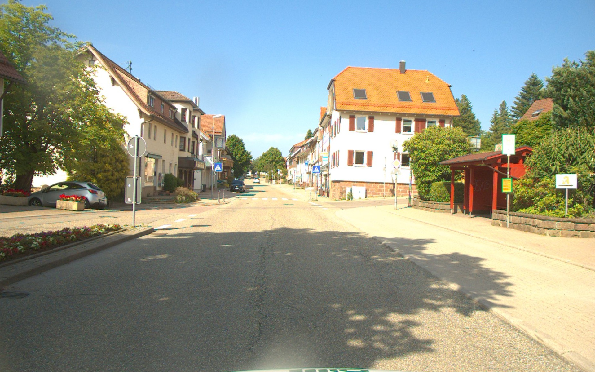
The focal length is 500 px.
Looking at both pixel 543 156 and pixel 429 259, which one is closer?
pixel 429 259

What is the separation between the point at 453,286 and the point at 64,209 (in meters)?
18.4

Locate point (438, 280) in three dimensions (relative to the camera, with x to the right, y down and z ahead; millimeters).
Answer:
(2230, 1509, 8163)

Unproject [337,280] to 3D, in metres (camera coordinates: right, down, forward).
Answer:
(0.56, 1.50, 8.05)

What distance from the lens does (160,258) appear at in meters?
10.1

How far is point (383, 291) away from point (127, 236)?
312 inches

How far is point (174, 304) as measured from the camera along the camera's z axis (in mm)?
6354

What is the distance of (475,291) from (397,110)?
121ft

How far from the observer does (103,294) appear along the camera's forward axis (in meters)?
6.84

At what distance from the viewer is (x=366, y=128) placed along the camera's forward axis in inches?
1703

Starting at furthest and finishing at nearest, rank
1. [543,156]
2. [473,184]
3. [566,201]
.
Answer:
1. [473,184]
2. [543,156]
3. [566,201]

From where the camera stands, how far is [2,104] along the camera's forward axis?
2246 centimetres

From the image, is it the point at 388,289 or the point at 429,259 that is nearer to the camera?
the point at 388,289

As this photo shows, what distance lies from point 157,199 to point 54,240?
88.6ft

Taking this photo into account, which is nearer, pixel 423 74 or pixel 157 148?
pixel 157 148

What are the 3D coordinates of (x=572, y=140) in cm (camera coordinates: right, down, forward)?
(918, -136, 1703)

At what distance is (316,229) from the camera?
653 inches

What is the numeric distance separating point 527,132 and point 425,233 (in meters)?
14.3

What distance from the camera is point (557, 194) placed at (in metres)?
16.3

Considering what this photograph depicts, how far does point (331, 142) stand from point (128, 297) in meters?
45.6

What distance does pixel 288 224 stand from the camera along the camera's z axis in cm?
1840

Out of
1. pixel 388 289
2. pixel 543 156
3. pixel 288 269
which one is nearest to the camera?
pixel 388 289

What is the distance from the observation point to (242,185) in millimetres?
70934
